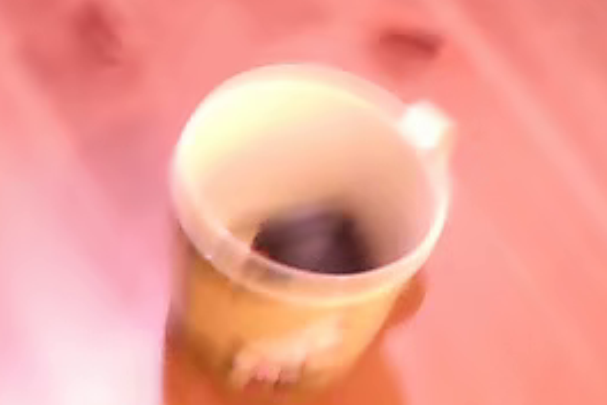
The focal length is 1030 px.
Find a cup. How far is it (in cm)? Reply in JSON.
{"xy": [309, 228], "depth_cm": 33.9}
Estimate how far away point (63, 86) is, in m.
0.412
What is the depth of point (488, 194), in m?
0.410
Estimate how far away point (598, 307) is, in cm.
38.7
